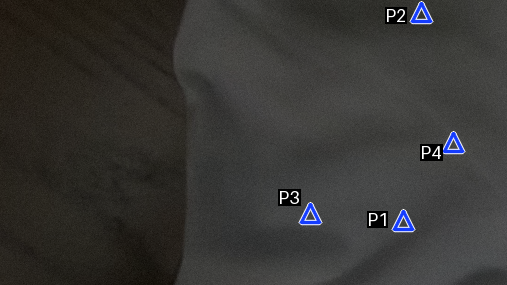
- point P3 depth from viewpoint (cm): 23.1
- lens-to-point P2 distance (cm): 20.4
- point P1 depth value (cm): 22.9
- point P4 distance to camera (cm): 21.8
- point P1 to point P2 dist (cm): 8.0
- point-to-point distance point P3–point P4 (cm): 6.1
